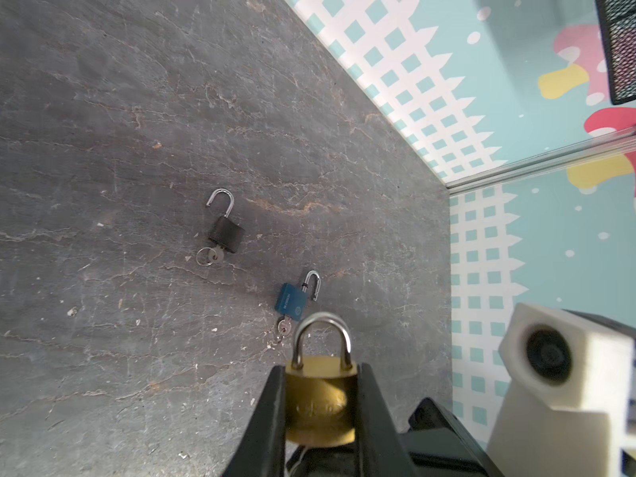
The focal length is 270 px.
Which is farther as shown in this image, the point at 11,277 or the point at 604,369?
the point at 11,277

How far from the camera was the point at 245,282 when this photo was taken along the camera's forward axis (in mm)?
317

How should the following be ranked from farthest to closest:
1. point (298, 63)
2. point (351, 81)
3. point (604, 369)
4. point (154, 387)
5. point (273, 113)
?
point (351, 81), point (298, 63), point (273, 113), point (154, 387), point (604, 369)

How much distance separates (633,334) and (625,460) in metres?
0.04

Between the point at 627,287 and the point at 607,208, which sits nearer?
the point at 627,287

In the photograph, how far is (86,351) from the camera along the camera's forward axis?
21.5cm

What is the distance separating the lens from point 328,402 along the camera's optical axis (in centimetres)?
8.0

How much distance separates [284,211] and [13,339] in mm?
269

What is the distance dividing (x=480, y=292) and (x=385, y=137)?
1.487 feet

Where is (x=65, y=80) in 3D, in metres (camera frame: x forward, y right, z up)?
(0.227, -0.221, 0.129)

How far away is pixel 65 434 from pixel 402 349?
18.77 inches

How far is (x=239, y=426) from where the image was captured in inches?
11.41

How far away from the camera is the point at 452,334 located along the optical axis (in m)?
0.72

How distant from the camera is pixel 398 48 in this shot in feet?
1.69

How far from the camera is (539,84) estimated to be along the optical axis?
0.53m

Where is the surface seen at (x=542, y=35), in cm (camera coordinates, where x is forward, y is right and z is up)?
(45.8, 39.4, 33.3)

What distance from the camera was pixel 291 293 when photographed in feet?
1.13

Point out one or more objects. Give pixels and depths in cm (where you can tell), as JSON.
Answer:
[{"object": "ring", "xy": [209, 261]}, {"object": "black padlock", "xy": [225, 233], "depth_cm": 29.7}, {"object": "brass padlock", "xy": [320, 396], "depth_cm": 8.1}, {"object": "grey table", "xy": [95, 206], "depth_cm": 23.1}, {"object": "blue padlock", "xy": [291, 301], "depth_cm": 34.1}, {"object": "key", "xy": [284, 328], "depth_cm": 34.5}]
